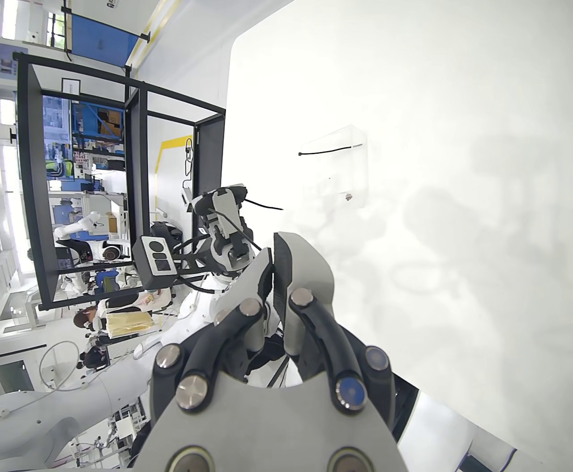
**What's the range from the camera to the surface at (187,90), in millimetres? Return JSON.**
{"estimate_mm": 2315}

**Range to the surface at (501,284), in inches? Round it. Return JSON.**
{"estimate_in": 9}

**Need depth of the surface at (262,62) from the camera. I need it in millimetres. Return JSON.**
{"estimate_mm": 479}

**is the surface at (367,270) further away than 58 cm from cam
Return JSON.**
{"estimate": false}

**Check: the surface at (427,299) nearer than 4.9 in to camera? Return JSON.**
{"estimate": false}

